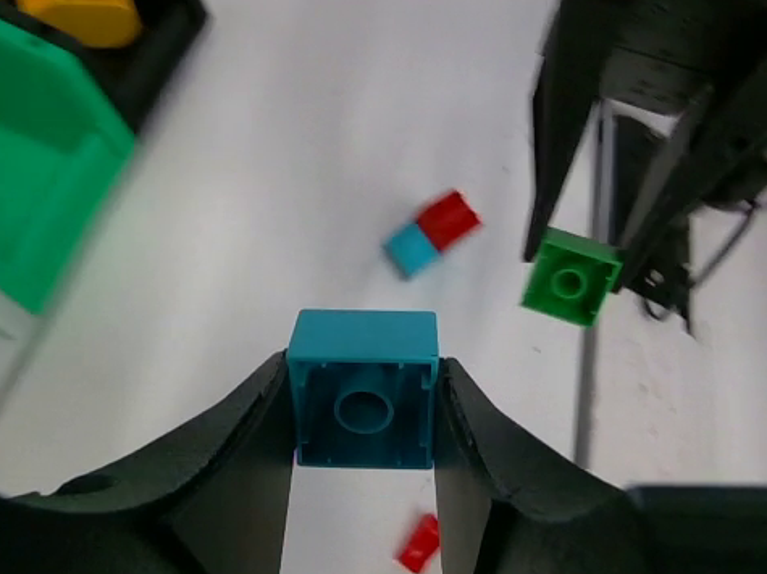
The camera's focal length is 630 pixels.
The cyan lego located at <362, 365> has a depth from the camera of 14cm.
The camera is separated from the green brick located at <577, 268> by 25cm.
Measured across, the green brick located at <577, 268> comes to 3cm.
